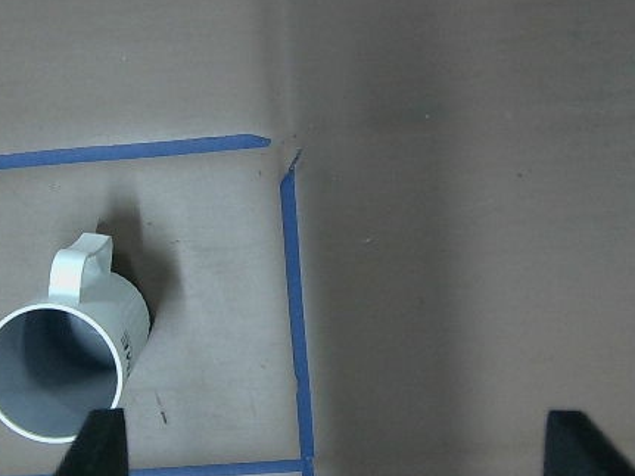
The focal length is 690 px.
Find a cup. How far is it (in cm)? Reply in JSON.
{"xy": [59, 358], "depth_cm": 47.2}
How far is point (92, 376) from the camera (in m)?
0.475
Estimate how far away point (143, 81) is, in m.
0.450
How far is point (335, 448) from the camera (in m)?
0.498
